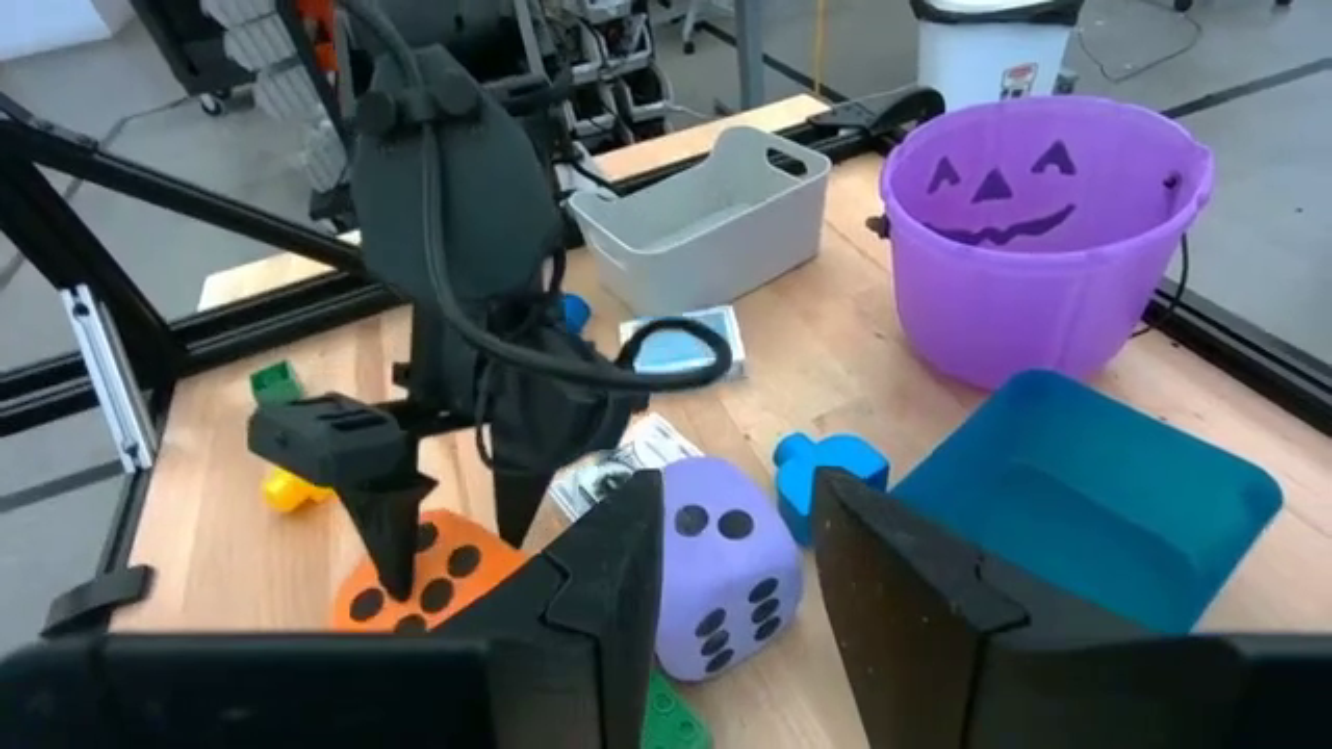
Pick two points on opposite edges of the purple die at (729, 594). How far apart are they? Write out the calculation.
Real span ≈ 9.8 cm
Opposite edges: (727, 666), (734, 467)
Span in pixels = √((734 − 727)² + (666 − 467)²) = 199 px
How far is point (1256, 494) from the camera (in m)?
0.31
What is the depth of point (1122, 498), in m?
0.37
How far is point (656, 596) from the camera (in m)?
0.09
